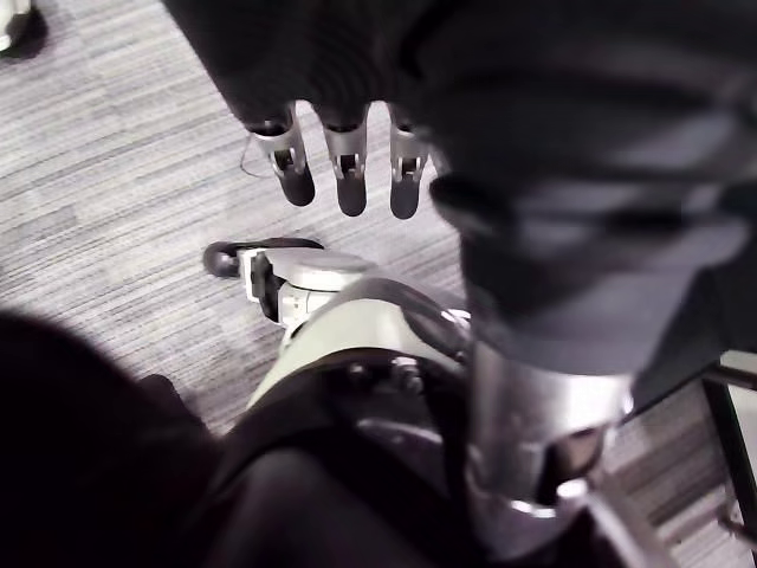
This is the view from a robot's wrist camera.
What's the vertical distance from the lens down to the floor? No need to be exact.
24 inches
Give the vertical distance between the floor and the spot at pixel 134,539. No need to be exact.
21 inches
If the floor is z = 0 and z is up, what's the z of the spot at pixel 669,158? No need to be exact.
22 inches
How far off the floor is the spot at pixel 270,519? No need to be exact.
21 inches
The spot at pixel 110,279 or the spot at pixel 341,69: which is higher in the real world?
the spot at pixel 341,69
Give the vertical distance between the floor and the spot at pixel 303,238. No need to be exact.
0 inches
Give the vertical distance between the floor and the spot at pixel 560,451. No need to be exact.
21 inches
